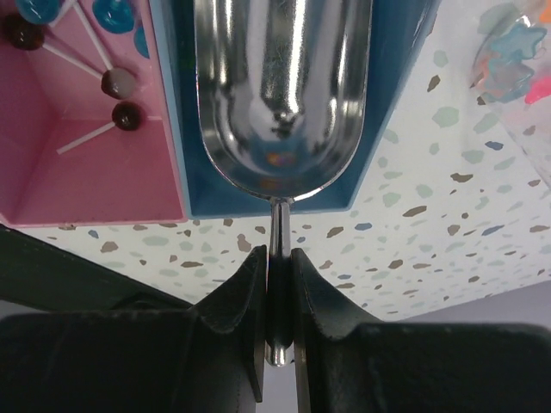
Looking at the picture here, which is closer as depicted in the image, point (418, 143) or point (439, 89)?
point (439, 89)

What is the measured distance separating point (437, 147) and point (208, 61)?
18.2 cm

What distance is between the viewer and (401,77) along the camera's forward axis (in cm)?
10.3

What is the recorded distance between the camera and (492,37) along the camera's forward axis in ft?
0.556

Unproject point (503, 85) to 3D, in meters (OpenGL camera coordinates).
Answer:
(0.124, 0.071, -0.187)

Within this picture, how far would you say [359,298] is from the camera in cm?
44.2

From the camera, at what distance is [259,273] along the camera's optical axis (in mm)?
109

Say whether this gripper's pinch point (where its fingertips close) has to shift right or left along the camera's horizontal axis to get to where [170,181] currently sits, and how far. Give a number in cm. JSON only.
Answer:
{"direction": "left", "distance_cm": 5.2}

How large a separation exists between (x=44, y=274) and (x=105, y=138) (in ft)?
0.679

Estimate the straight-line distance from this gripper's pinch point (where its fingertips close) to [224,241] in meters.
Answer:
0.157

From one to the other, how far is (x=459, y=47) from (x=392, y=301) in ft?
1.184

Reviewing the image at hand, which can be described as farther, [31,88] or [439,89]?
[439,89]

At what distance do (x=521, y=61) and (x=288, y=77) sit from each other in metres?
0.132

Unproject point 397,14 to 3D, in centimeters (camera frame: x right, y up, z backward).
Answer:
(3.4, 5.9, -10.0)

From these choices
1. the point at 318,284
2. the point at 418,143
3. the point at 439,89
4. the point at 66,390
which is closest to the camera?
the point at 66,390

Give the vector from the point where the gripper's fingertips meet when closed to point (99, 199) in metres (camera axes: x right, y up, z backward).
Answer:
(-0.081, 0.024, -0.002)

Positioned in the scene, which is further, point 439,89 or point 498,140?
point 498,140

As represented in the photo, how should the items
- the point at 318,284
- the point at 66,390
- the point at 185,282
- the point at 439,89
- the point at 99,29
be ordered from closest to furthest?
the point at 66,390 < the point at 318,284 < the point at 99,29 < the point at 439,89 < the point at 185,282

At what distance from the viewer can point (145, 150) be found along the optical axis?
168 millimetres

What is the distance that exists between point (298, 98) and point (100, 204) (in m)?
0.100

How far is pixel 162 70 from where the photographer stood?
0.298ft

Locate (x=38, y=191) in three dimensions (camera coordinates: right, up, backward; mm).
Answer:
(-108, 9, -148)

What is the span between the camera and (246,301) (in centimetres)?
8.6

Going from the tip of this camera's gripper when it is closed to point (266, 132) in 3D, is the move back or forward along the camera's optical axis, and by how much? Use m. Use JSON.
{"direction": "back", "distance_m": 0.031}

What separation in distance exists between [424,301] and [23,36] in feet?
1.634

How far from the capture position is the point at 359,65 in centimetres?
11.1

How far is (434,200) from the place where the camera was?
0.924 ft
